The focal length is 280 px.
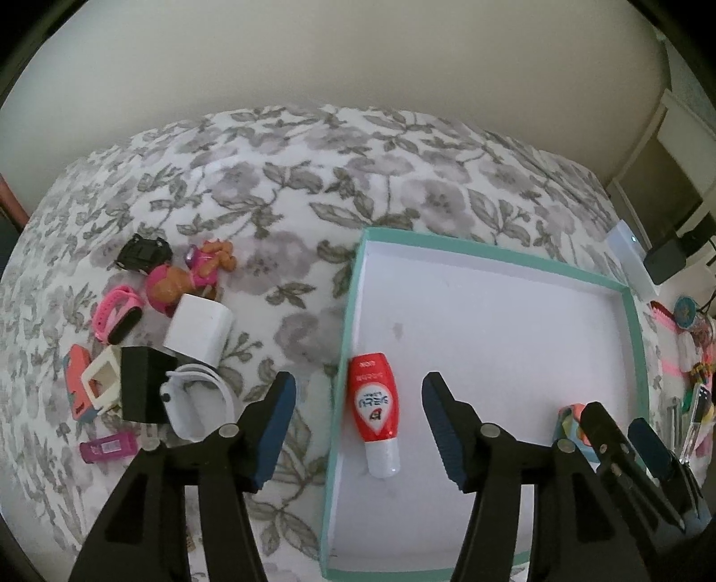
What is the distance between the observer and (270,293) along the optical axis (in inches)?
8.05

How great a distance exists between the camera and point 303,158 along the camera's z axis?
0.27 metres

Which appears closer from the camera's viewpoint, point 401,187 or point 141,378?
point 141,378

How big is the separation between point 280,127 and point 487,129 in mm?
321

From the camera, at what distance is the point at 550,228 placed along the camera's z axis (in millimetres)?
246

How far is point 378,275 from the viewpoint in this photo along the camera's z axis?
209 millimetres

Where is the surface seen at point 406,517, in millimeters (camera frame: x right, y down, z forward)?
(32, 137, 139)

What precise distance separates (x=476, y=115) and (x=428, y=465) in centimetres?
47.8

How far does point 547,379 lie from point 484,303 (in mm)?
84

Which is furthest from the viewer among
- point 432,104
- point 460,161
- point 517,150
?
point 432,104

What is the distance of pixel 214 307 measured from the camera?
0.17m

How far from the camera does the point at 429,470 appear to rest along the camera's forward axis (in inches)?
6.02

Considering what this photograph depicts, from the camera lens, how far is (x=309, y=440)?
6.40 inches

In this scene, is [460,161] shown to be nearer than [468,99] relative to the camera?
Yes

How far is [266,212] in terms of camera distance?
0.23 meters

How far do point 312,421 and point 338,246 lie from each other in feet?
0.45

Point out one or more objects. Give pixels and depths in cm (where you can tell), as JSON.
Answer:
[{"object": "purple stick", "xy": [108, 446]}, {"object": "pink watch", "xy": [119, 314]}, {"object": "pink doll", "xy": [179, 282], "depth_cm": 17.5}, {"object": "white charger cube", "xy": [199, 329], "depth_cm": 16.3}, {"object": "black toy car", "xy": [143, 253], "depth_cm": 18.9}, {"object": "black box", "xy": [143, 385], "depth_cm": 13.3}]

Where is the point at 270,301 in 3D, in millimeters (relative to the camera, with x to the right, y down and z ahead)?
(-65, -5, 201)
